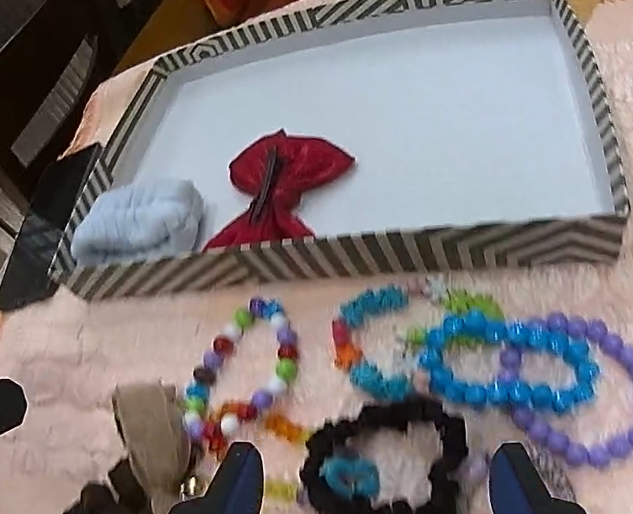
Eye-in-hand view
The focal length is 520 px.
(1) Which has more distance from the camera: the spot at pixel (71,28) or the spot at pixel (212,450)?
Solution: spot at pixel (71,28)
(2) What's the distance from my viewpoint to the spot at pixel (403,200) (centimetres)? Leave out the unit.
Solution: 26.9
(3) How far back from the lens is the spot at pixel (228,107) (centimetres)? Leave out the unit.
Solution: 38.5
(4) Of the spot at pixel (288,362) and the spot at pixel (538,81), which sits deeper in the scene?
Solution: spot at pixel (538,81)
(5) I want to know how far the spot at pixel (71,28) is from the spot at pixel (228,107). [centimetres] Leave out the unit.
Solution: 40.1
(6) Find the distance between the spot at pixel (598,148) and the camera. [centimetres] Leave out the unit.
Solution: 22.9
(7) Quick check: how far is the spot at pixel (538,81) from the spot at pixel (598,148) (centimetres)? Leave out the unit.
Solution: 7.8
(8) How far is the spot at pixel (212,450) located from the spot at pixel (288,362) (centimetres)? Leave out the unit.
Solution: 5.5
